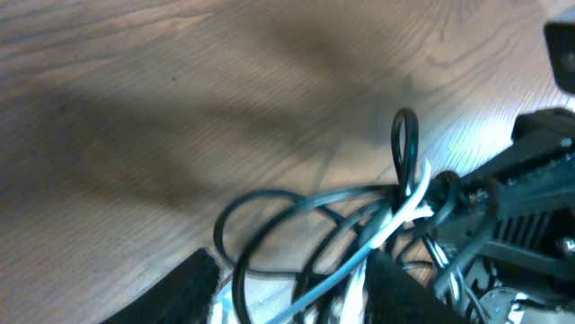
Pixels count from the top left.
Input: Which has more distance from the camera: the point at (171, 215) or the point at (503, 50)?
Output: the point at (503, 50)
Input: What's the camera depth reading for the point at (328, 144)? (Unit: cm) No need to be exact. Write numbers in words.
Output: thirty-one centimetres
Input: Need the farther of the point at (24, 182) and the point at (268, 58) from the camera.
Output: the point at (268, 58)
Input: What's the distance from my viewpoint to the point at (54, 228)? (Unit: cm) No need to be exact. Write numbers in words.
Output: twenty-one centimetres
Input: At what distance from the camera does the point at (380, 44) appear? (Unit: cm) No need to be exact. Write numbers in words.
Output: thirty-eight centimetres
Input: Length of the straight line joining the point at (268, 58) and the point at (24, 182)? (Unit: cm) No need to be exact. Write numbers in words.
Output: twenty-three centimetres
Input: Distance, the point at (503, 50) to the point at (171, 215)? (Unit: cm) No need to be exact. Write numbers in words.
Output: fifty-nine centimetres
